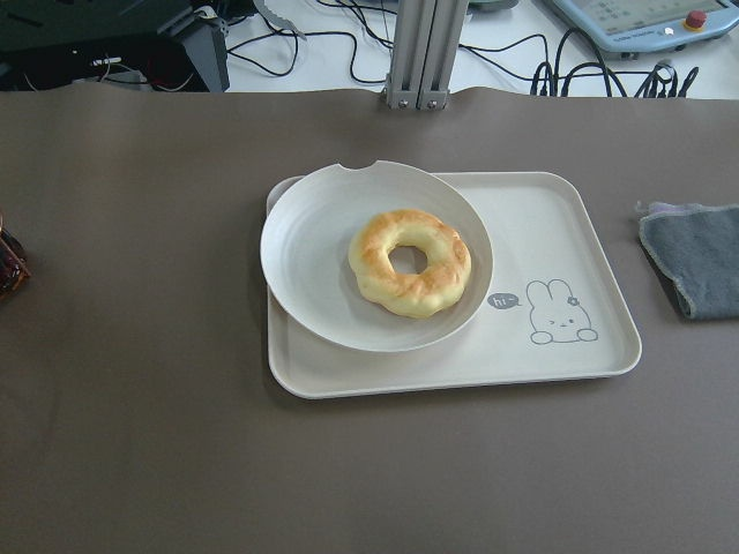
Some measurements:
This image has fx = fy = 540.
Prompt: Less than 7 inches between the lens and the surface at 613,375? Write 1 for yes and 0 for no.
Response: 0

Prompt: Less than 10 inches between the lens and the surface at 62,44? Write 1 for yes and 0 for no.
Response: 0

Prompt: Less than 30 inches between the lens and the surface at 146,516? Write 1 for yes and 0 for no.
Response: 1

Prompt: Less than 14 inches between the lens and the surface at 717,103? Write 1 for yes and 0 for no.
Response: 0

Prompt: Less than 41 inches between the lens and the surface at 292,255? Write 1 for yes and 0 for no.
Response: 1

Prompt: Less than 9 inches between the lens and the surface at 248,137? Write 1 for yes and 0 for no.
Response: 0

